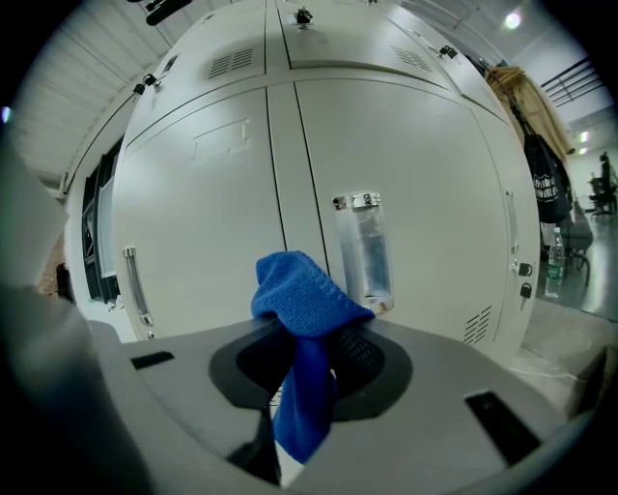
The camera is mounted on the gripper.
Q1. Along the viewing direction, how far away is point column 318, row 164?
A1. It's about 11.7 cm away.

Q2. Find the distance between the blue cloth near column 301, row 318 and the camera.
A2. 7.9 cm.

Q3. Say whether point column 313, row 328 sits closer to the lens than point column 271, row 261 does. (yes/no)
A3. Yes.

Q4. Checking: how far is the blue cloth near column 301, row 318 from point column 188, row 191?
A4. ~15.7 cm

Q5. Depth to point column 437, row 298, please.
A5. The camera is 12.3 cm from point column 437, row 298.

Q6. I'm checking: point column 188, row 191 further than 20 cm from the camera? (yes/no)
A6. No.

